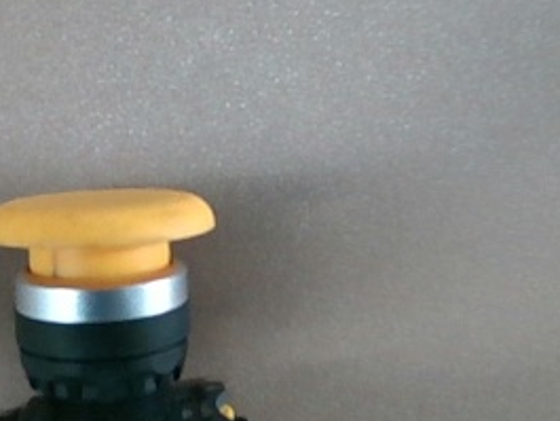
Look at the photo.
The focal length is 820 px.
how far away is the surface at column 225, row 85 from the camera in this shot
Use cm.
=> 15.5 centimeters
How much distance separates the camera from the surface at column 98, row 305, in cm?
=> 12.6 centimeters
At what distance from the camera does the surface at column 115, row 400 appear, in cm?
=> 13.0 centimeters
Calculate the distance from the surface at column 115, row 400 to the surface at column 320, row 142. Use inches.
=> 2.4 inches
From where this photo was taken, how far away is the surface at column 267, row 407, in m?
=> 0.160 meters
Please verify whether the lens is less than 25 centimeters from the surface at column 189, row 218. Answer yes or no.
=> yes
